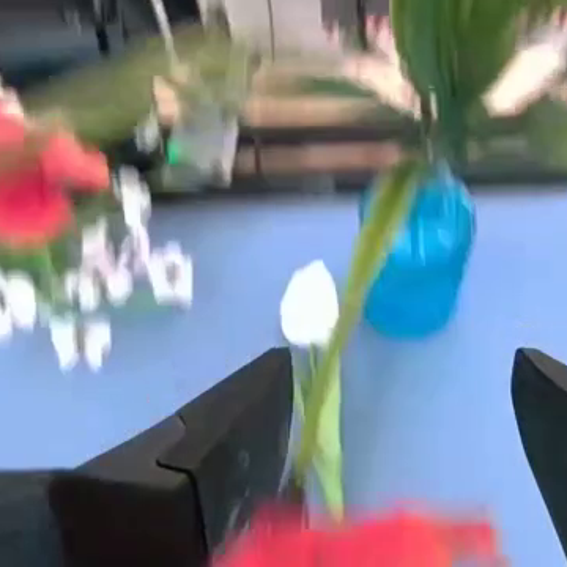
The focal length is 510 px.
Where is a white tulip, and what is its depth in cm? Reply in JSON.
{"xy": [311, 292], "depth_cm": 31.3}
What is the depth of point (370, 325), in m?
0.323
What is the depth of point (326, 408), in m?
0.285
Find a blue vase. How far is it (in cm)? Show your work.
Position in the image: (416, 289)
Edges: (395, 336), (465, 188)
Size in the image = sqrt((465 - 395)^2 + (336 - 188)^2) = 164 px
True size ≈ 9.9 cm
Distance = focal length * true size / size in the image = 510 * 9.9 / 164 = 30.8 cm
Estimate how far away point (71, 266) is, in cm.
31.7
